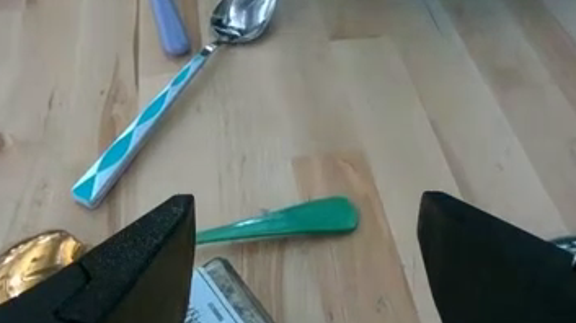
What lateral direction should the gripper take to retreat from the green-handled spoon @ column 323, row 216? left
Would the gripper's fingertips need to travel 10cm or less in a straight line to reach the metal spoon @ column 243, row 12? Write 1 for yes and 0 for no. 0
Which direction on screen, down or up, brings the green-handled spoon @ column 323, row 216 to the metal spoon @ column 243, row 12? up
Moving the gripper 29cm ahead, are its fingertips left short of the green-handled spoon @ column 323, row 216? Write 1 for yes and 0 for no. 0
